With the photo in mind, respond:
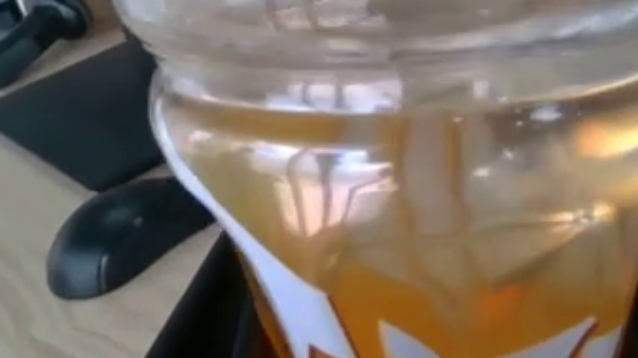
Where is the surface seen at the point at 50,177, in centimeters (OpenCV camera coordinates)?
(-17.5, 0.0, 42.4)

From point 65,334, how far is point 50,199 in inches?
5.22

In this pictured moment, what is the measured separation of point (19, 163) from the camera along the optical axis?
1.474 feet

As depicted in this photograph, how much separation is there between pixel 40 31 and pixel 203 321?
62.4 centimetres

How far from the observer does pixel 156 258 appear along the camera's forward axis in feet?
1.04

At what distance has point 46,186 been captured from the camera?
415mm

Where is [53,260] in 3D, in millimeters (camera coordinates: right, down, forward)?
(-128, 40, 312)

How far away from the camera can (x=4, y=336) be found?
11.80 inches

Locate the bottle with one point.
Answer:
(417, 252)

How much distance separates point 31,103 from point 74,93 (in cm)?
3.8

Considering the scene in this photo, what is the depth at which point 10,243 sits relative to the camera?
0.37 metres

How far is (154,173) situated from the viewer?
0.40 meters

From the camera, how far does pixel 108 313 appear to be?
0.30 meters

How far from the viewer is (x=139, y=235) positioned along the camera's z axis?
310mm
